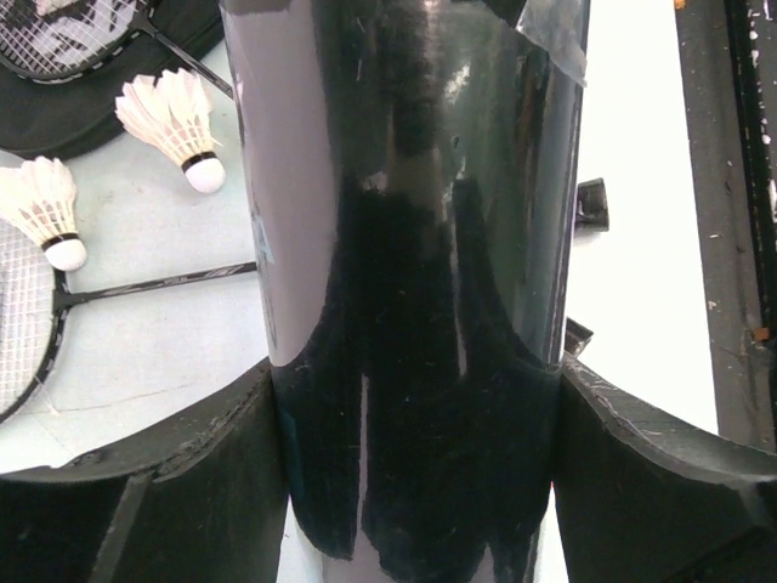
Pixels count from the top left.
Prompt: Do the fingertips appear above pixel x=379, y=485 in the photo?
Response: yes

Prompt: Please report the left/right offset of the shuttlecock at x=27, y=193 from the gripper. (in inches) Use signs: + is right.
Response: -11.8

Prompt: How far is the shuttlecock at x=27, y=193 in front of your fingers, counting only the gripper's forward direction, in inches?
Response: 8.8

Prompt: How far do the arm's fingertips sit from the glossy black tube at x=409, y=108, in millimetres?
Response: 91

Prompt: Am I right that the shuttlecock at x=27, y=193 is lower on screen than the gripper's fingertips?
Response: no

